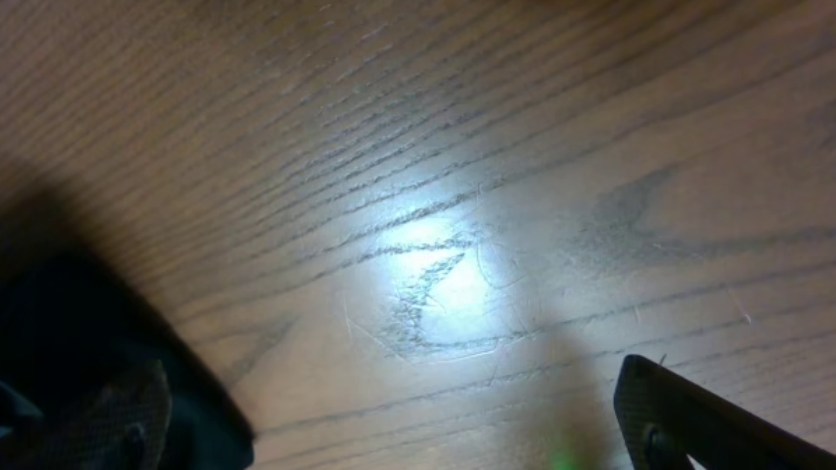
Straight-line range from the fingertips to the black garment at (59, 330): 17.6cm.
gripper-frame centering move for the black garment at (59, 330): 14.4cm left, then 5.1cm down.
